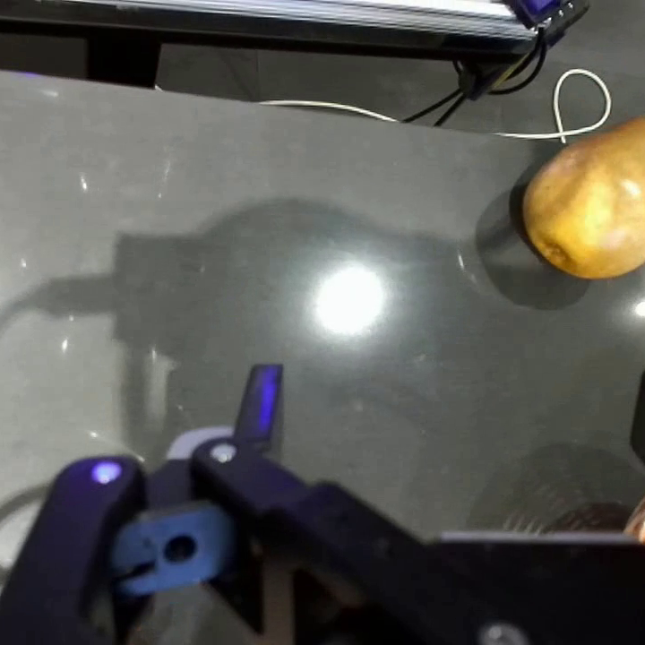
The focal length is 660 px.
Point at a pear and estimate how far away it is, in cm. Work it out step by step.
Pixel: (602, 191)
Opposite edges: (580, 139), (635, 268)
Size in pixels = sqrt((635 - 580)**2 + (268 - 139)**2) = 140 px
Actual size ~ 6.8 cm
Depth = focal length * actual size / size in pixels = 660 * 6.8 / 140 = 32.1 cm
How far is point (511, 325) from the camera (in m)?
0.332
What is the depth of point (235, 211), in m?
0.296
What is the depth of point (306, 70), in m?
1.304
